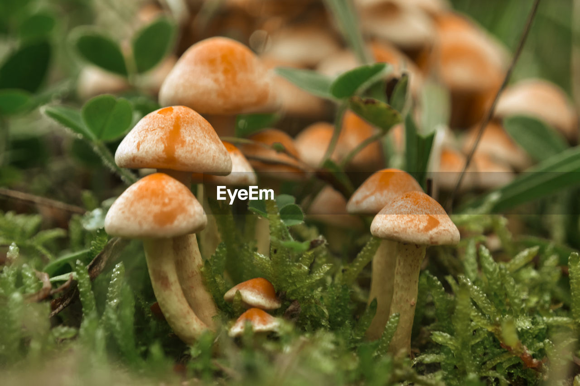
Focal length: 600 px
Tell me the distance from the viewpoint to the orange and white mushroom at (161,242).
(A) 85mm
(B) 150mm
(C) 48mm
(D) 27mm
B

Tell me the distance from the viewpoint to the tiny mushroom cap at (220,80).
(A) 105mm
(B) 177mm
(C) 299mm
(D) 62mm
B

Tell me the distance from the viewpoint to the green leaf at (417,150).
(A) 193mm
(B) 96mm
A

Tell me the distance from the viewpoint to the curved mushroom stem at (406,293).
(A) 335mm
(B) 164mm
B

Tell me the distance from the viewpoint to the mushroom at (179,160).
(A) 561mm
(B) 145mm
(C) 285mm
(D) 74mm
B

